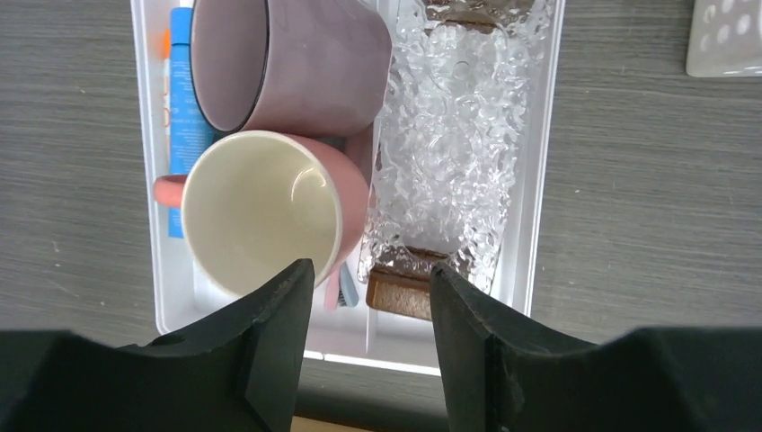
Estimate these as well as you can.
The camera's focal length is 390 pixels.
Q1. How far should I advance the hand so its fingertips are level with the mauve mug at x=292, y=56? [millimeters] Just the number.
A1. 87

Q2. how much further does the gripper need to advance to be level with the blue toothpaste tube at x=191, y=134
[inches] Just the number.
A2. 4.8

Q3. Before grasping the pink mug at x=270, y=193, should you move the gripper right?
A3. no

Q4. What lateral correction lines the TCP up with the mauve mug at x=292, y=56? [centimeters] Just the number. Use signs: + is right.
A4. -3.5

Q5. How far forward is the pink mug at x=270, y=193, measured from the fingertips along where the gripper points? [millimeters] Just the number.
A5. 69

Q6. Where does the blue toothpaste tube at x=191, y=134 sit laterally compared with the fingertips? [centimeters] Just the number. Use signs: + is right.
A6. -11.6

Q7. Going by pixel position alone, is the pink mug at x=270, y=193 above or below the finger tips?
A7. above

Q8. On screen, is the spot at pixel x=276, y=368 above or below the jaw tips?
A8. below

